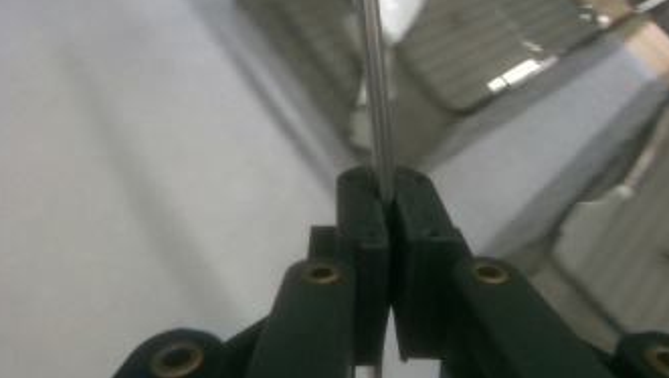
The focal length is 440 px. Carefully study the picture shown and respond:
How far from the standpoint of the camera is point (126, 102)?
21.1 centimetres

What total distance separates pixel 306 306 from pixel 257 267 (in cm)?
13.6

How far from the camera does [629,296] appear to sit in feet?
0.774

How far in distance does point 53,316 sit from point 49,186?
0.054 metres

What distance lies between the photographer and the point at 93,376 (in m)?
0.164

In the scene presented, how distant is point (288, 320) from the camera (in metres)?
0.060

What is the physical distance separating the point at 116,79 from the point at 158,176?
5.7cm

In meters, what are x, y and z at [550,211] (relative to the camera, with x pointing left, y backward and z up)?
(-0.122, -0.247, -0.012)

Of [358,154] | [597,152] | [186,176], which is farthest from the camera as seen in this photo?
[597,152]

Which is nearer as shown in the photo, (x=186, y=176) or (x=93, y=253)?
(x=93, y=253)

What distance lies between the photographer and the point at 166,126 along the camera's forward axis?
0.211 m

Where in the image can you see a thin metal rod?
(372, 59)

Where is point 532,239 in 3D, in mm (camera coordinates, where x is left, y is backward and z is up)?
(-107, -236, -27)

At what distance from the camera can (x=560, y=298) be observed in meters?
0.225

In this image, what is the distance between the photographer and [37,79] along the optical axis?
0.205 m

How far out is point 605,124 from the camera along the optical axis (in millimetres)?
287

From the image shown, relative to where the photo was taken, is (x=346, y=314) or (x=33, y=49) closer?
(x=346, y=314)
